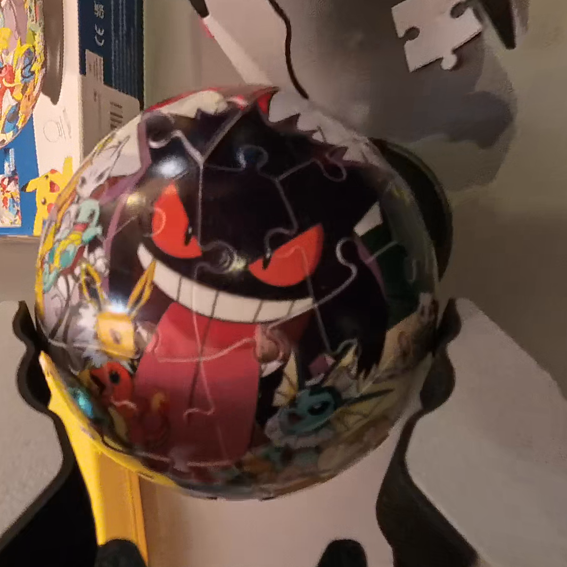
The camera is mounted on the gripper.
### Tell me if the blue puzzle box at (x=11, y=86) is nearer to the camera than 0.1 m. Answer yes or no.
no

### Work out how far the spot at pixel (x=560, y=28) is from the camera's viewpoint. I need it in m. Reply in plain English.
0.179 m.

### What's the camera depth reading for the spot at pixel (x=152, y=560), in m? Reply in plain English.
Close to 0.281 m.

